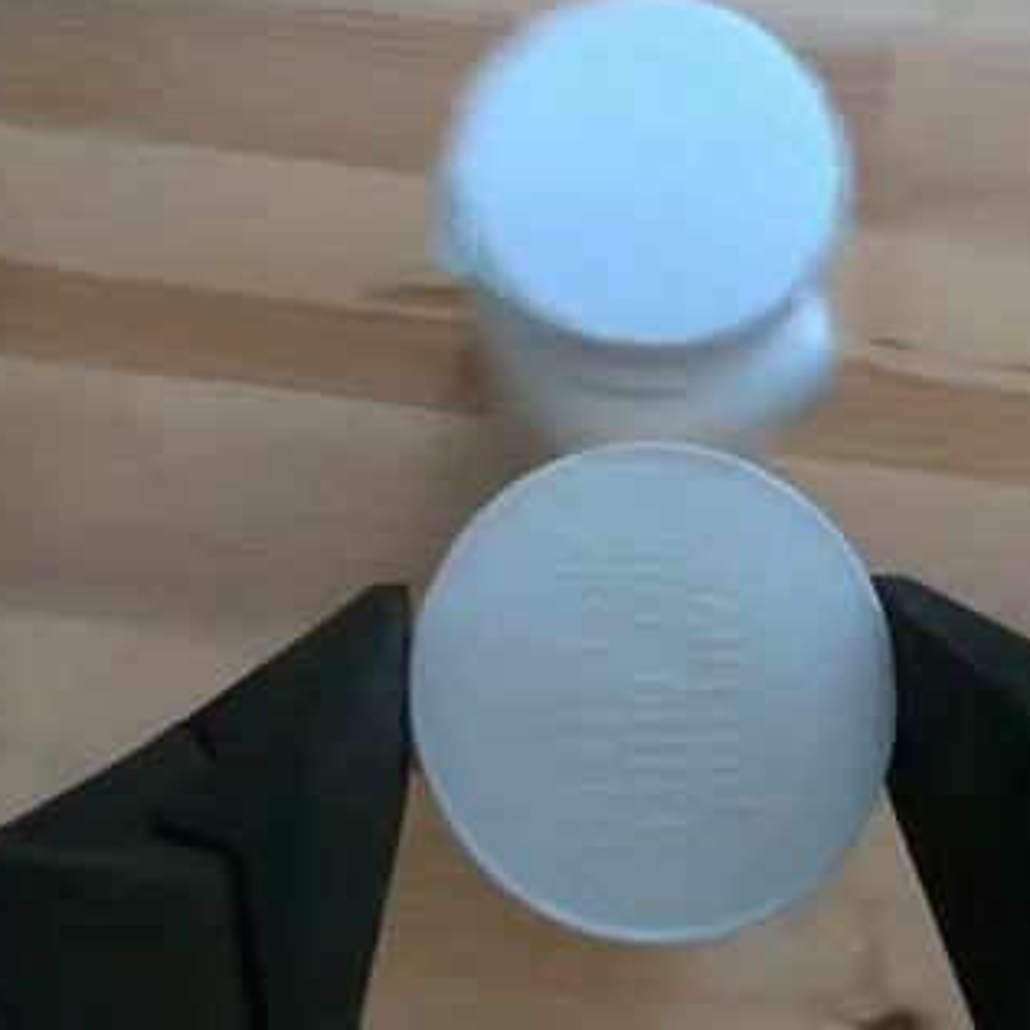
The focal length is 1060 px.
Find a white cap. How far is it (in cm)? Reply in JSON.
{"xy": [649, 635], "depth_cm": 9.8}
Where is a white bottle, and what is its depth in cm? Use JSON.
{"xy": [642, 178], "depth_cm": 10.4}
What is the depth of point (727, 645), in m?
0.098
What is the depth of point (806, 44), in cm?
20.1
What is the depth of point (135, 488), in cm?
18.2
